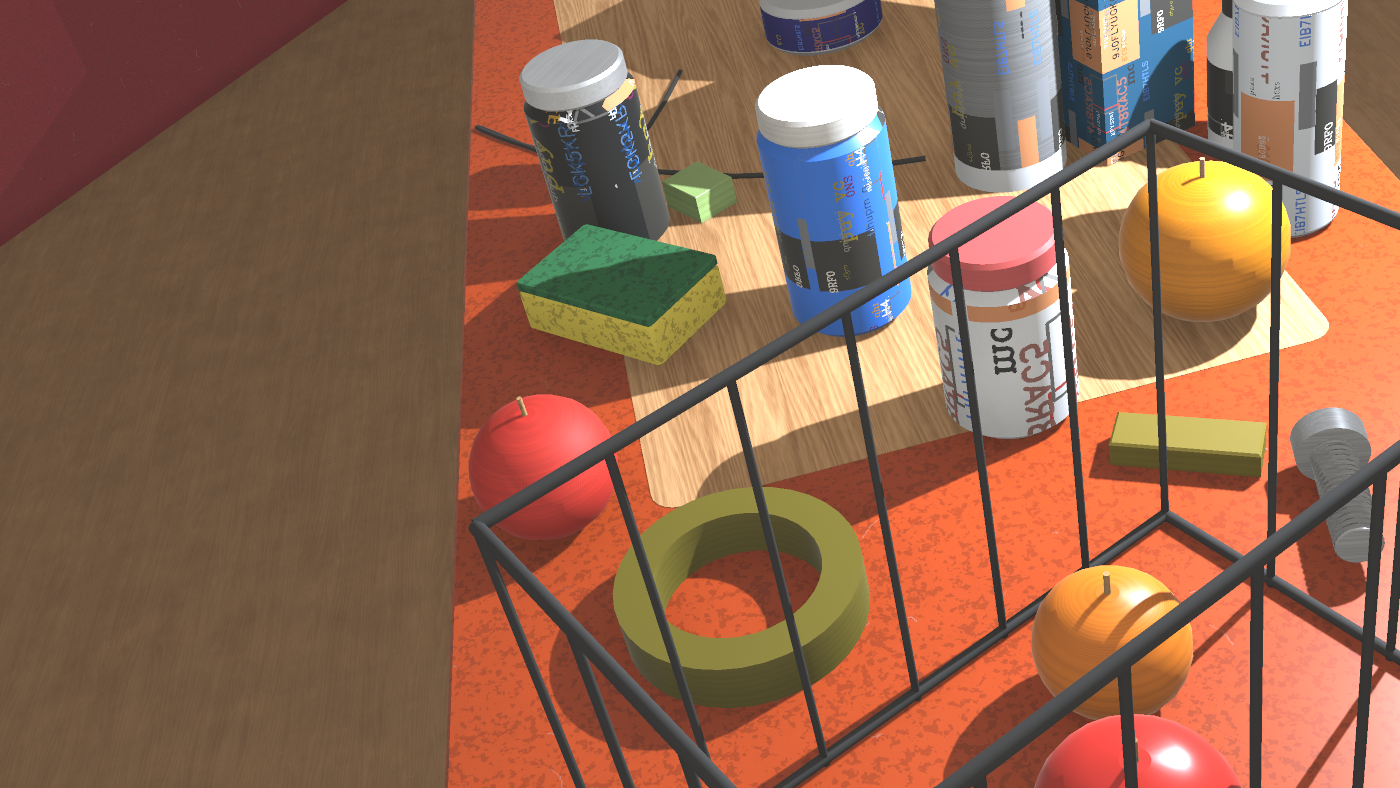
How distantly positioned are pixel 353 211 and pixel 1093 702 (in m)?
2.410

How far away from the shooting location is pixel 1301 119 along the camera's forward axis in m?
0.787

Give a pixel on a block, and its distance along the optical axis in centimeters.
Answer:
(699, 191), 96.2 centimeters

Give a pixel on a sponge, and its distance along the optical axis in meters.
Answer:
[623, 293], 0.865 meters

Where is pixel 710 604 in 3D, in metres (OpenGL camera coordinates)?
(0.005, -0.095, -0.713)

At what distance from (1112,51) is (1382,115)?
1723 mm

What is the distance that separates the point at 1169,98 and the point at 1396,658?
414 mm

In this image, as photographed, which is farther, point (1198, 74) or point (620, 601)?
point (1198, 74)

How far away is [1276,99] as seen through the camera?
0.783 m

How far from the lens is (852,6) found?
1.092 meters

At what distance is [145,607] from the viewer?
2.090 m

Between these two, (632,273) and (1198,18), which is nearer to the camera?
(632,273)

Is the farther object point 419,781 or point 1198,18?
point 419,781

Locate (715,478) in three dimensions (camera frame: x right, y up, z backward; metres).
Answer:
(0.008, -0.042, -0.779)

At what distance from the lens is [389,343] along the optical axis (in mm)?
2469

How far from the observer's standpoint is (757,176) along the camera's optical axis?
3.265 ft

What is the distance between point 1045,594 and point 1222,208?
215 millimetres

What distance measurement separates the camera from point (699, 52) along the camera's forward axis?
1.155 metres

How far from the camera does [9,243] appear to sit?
3.020 metres
